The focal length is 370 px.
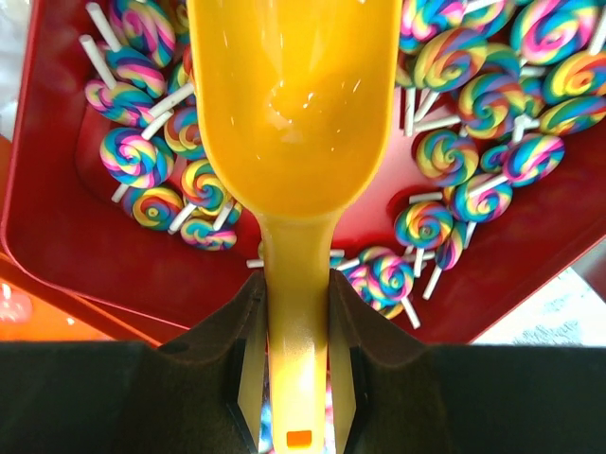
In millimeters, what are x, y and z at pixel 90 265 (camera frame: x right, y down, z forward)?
(-83, 13, 144)

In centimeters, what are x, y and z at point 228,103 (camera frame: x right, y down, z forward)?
(-2.3, -3.9, 11.4)

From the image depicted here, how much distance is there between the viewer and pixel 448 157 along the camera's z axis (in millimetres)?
169

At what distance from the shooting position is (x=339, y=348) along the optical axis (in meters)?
0.089

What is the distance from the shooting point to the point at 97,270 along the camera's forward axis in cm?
14.5

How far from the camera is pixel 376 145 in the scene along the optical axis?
11.8cm

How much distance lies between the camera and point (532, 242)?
159 mm

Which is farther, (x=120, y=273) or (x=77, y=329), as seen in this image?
(x=77, y=329)

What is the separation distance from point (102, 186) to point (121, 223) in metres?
0.019

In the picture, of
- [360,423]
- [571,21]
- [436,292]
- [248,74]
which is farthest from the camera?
[436,292]

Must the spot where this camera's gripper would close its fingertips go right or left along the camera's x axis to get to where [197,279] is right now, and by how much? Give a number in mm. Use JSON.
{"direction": "left", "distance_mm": 48}

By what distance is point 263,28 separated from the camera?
11.2cm

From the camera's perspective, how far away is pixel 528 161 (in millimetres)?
168

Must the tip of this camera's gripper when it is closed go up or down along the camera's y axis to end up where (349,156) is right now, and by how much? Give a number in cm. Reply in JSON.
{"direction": "up", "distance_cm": 4.4}

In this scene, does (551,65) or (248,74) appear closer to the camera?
(248,74)

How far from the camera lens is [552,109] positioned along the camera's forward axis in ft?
0.526

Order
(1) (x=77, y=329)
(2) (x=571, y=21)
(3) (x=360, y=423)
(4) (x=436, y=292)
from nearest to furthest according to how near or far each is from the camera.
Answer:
(3) (x=360, y=423) < (2) (x=571, y=21) < (4) (x=436, y=292) < (1) (x=77, y=329)

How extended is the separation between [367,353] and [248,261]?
0.126 m

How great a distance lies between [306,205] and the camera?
0.120 meters

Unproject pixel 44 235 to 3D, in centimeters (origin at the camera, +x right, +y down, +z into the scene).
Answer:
(-9.7, 0.2, 13.8)

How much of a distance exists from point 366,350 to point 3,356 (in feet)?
0.185

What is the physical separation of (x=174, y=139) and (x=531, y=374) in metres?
0.145

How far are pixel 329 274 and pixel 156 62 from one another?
0.097 metres

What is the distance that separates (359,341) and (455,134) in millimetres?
124

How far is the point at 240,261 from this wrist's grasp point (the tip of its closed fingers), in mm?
52

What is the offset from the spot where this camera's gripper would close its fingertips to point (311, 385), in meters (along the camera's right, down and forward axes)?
(0.004, 0.036, -0.016)

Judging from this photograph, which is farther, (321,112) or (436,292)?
(436,292)
